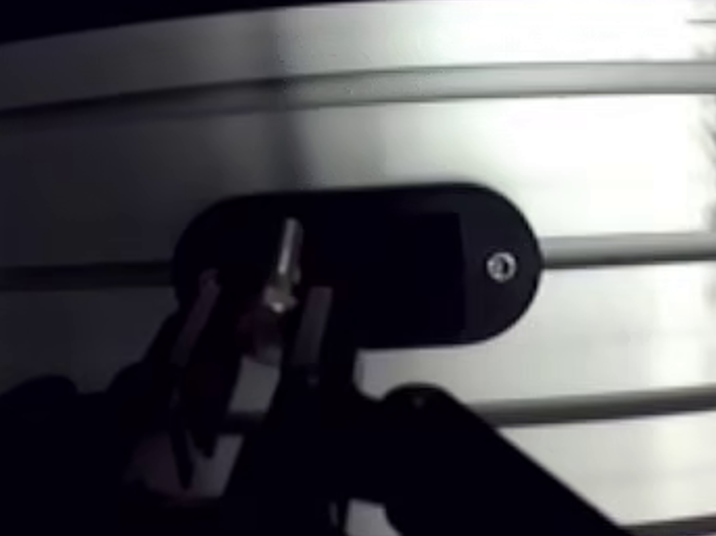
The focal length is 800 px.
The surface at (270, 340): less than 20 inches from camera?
Yes

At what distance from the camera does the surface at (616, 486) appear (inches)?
9.6 inches

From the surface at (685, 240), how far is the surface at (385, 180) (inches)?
3.6 inches

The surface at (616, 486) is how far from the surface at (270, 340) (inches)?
5.3 inches

